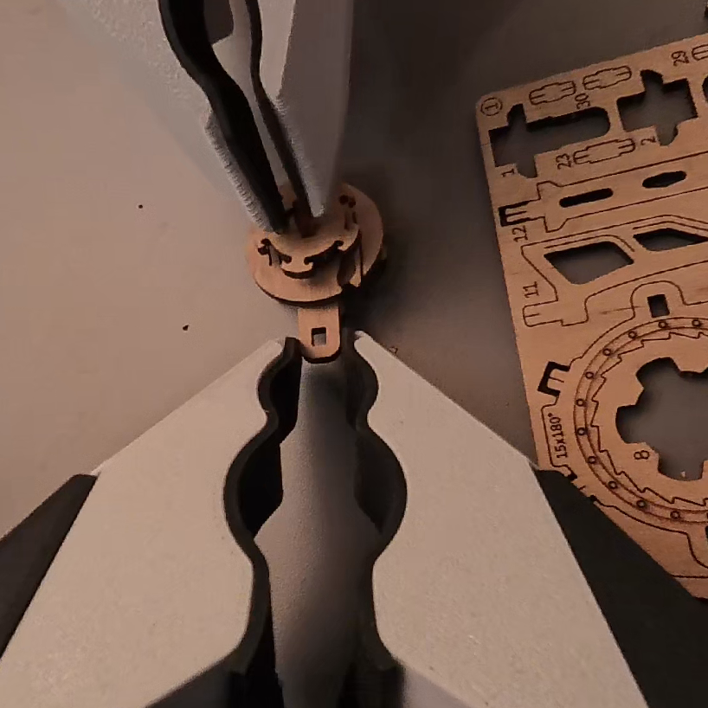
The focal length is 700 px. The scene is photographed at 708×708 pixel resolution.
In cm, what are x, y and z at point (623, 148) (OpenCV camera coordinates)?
(5.7, -4.3, 15.4)

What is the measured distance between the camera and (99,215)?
0.630 feet

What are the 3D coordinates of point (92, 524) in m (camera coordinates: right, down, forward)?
(-0.033, 0.022, 0.085)

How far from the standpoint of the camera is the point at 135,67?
0.435 ft

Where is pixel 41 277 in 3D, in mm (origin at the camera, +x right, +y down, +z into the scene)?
(-86, -20, 190)

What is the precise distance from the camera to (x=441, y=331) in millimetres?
154

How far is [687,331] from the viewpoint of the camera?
5.41 inches

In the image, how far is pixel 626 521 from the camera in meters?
0.13

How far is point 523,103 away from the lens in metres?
0.16

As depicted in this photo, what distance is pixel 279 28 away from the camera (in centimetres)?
12.4

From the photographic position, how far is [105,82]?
8.22 inches

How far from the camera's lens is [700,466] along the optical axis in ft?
0.43
